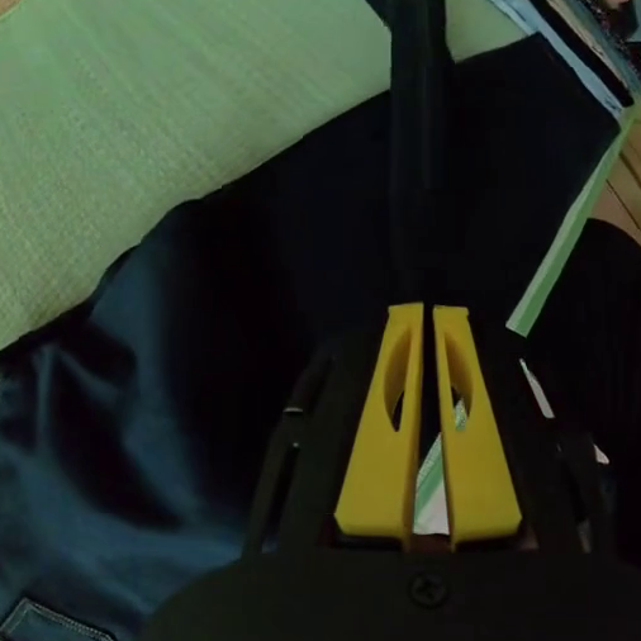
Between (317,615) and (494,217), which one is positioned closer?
(317,615)

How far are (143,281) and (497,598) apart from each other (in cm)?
29.3

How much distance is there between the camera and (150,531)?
263mm

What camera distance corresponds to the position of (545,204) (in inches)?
15.68

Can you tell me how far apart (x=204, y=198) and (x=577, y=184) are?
20.27 inches

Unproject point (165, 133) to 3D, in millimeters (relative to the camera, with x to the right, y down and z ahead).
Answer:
(-174, -189, 340)

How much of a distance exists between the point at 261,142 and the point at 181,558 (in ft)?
1.299

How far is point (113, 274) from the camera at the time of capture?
288 millimetres

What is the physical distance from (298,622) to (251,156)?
1.243 feet

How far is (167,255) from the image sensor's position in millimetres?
273

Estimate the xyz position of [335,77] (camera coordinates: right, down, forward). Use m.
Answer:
(0.000, -0.290, 0.378)

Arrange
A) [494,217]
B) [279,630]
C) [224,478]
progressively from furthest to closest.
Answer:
1. [494,217]
2. [224,478]
3. [279,630]

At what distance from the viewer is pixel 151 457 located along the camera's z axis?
265 millimetres

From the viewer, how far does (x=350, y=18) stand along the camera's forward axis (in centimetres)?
40.7

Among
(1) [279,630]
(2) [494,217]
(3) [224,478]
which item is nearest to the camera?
(1) [279,630]

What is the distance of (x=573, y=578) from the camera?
0.125 ft

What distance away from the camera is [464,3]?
1.592ft

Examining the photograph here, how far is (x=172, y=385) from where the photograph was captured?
26.5 centimetres

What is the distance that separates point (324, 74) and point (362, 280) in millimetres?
263

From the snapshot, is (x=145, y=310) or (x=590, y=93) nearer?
(x=145, y=310)

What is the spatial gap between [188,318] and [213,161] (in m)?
0.171

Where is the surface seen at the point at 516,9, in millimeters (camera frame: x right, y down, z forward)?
(347, -662, 495)

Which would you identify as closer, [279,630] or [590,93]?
[279,630]
